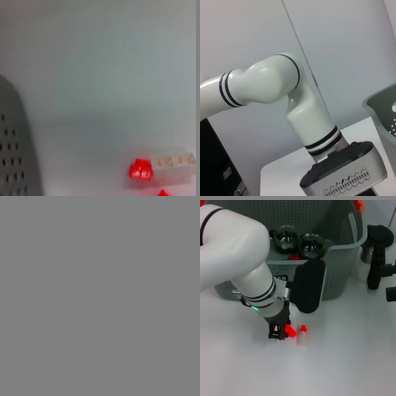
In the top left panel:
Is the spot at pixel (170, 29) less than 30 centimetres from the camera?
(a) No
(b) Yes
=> b
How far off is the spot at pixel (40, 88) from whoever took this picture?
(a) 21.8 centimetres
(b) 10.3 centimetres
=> a
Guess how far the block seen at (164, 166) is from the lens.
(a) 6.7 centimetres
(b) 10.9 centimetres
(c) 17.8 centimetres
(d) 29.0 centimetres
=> c
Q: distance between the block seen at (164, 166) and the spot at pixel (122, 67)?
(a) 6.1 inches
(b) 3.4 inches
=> b
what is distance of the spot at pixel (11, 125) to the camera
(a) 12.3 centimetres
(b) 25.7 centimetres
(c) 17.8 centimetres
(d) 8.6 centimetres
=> c
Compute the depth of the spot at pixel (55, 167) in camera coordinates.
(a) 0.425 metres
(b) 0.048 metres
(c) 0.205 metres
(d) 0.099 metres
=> c
